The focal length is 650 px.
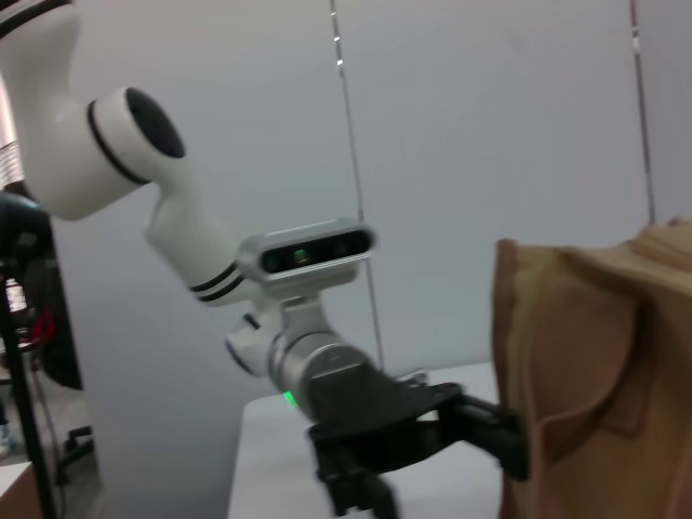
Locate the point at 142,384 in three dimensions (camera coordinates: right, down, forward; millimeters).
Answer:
(-278, 163, 868)

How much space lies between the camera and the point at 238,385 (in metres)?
0.878

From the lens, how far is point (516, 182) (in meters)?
0.886

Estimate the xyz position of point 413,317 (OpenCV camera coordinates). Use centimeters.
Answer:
(8.2, 7.7, 89.2)

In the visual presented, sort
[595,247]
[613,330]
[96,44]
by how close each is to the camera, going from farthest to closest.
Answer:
[595,247] > [96,44] > [613,330]

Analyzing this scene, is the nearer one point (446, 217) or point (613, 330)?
point (613, 330)

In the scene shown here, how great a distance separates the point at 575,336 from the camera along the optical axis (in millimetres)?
305

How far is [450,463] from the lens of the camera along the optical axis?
62.6 centimetres

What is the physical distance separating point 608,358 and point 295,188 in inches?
23.98

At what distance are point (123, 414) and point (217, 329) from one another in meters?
0.167

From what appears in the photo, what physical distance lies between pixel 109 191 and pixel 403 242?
1.516 feet

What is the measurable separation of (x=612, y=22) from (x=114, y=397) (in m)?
0.826

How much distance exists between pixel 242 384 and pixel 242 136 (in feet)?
1.074

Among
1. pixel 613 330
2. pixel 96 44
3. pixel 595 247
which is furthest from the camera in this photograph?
pixel 595 247

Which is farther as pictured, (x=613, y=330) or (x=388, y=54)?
(x=388, y=54)

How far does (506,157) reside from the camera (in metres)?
0.882

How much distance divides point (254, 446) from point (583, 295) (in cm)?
51.2

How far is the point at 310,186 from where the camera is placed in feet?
2.817

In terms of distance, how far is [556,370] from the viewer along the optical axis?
311 mm

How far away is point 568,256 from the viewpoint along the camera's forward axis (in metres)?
0.315

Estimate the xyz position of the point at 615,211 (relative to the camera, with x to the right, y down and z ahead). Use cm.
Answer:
(35.9, -6.8, 90.4)

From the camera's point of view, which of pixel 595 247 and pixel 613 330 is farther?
pixel 595 247

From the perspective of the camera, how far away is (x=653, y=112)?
2.914ft
